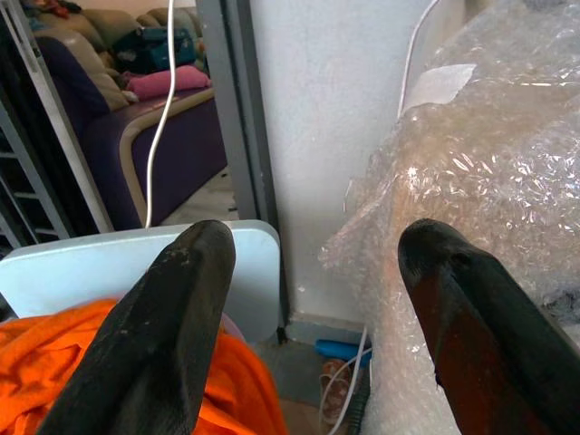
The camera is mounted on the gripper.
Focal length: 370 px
[INFO] the point at (61, 343) distance to camera: 28.8 cm
[INFO] the point at (79, 217) distance from lens: 111.0 cm
[INFO] distance from camera to the point at (209, 249): 8.5 cm
[INFO] lens-to-point at (566, 73) distance: 16.2 cm
[INFO] the point at (294, 408)-the point at (566, 72) closer to camera: the point at (566, 72)
[INFO] real distance the point at (79, 217) to the point at (294, 408): 83.0 cm
[INFO] the point at (229, 402) depth (from camera): 30.2 cm
